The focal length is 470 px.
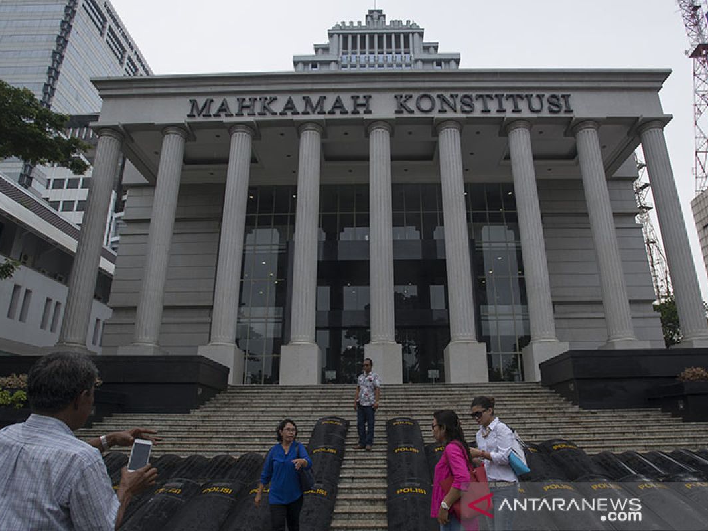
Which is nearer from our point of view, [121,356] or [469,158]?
[121,356]

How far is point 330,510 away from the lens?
7.29 metres

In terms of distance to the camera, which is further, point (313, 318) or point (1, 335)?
point (1, 335)

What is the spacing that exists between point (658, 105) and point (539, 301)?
41.7 feet

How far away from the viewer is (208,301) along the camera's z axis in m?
29.1

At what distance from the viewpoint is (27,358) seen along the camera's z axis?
16.2 metres

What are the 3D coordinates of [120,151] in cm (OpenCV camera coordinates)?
(-1284, -629, 2551)

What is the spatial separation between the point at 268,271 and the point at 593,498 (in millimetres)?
24922

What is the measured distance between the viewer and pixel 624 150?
90.3ft

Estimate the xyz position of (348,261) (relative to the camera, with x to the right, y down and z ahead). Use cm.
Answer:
(-35, -23, 2930)

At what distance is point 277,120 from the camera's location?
966 inches

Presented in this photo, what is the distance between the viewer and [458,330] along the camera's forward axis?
69.9 feet

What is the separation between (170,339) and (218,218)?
830cm

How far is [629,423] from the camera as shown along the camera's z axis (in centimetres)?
1407

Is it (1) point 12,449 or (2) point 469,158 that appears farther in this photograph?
(2) point 469,158

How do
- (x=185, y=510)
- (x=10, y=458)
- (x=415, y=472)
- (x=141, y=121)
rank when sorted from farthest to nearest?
(x=141, y=121) > (x=415, y=472) > (x=185, y=510) > (x=10, y=458)

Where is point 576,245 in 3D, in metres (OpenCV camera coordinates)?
(13.97, -1.27, 30.00)

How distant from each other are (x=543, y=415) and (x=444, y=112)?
16.0 metres

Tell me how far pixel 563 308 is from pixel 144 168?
2712 centimetres

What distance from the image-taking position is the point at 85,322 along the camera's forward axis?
21.1m

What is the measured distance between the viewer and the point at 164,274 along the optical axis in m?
22.1

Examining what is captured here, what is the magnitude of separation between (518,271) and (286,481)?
26058mm

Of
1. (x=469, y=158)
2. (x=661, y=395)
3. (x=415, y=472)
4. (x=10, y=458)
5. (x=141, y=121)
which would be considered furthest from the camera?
(x=469, y=158)
